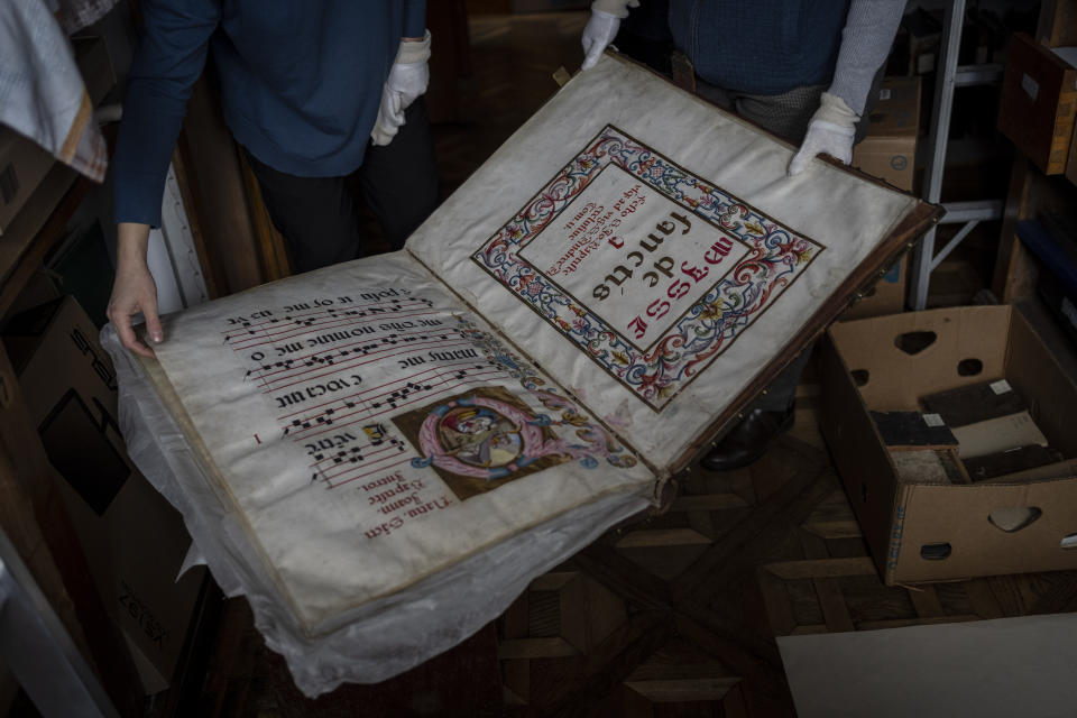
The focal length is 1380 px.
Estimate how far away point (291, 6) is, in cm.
202.3
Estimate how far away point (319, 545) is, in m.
1.707
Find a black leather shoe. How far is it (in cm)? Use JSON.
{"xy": [748, 440], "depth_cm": 268.7}
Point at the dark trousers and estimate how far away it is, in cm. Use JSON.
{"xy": [334, 199], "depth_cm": 234.5}
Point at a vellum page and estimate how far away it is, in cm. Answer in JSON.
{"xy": [650, 248], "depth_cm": 204.7}
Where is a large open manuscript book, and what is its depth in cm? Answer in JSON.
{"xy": [499, 369], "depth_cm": 198.2}
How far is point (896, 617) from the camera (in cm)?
234.9
